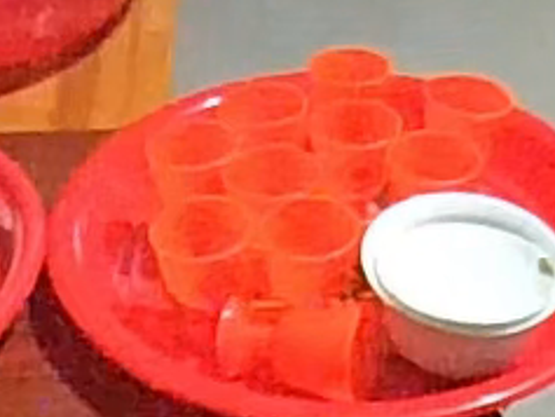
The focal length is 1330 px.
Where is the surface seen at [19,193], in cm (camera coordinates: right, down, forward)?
(-12.1, -0.7, 63.6)

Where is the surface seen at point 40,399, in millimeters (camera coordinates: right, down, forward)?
(-100, 81, 567)

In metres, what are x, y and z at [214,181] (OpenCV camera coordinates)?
(-0.028, -0.012, 0.591)

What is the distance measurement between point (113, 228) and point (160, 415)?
102mm

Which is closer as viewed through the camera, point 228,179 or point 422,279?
point 422,279

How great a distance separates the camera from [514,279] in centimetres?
53.4

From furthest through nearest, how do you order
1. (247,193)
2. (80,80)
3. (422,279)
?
(80,80) > (247,193) > (422,279)

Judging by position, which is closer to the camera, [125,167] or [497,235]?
[497,235]

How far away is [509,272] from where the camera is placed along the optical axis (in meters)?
0.54

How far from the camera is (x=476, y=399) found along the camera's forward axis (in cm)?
52.7

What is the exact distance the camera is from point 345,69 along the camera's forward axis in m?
0.66

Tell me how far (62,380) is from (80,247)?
65mm

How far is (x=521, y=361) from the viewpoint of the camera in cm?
54.4

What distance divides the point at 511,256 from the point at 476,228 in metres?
0.02

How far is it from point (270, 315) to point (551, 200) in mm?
151

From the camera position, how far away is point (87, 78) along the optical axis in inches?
32.67

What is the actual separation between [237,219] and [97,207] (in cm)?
7.7

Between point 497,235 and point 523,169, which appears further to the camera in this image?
point 523,169

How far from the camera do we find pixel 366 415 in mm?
533

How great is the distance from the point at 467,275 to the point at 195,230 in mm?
119

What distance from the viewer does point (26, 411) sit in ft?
1.85

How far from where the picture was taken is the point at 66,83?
82.1 centimetres

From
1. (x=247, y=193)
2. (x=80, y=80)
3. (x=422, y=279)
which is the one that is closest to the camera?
(x=422, y=279)
